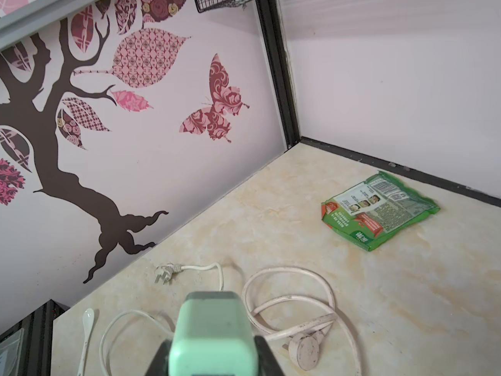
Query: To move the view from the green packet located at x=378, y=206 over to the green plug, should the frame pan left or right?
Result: left
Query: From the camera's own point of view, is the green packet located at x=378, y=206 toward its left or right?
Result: right
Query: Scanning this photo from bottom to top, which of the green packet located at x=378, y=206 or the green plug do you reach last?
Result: the green packet
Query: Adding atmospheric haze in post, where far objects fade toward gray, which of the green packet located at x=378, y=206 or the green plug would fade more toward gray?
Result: the green packet
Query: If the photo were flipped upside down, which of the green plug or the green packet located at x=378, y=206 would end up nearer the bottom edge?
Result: the green packet
